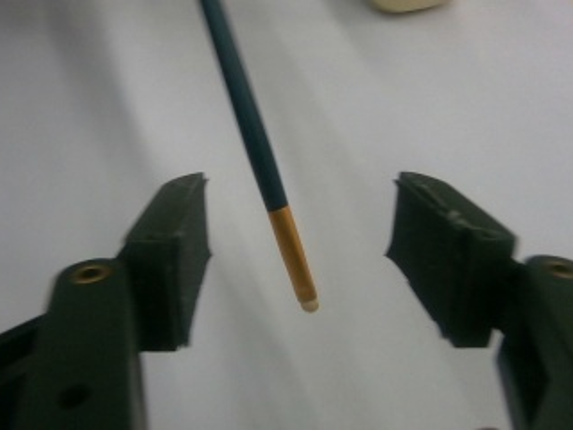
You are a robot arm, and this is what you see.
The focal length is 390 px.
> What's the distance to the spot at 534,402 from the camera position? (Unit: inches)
In this image, the depth of the spot at 534,402 is roughly 2.5 inches.
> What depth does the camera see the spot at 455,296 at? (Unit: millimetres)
The spot at 455,296 is at a depth of 80 millimetres.
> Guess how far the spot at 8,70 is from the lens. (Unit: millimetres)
The spot at 8,70 appears at a camera distance of 197 millimetres.
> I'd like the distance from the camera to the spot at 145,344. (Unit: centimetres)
The spot at 145,344 has a depth from the camera of 7.9 centimetres.
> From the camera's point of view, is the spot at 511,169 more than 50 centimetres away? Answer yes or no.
No
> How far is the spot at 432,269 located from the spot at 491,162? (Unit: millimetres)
Going straight from the spot at 432,269 to the spot at 491,162 covers 176 millimetres.
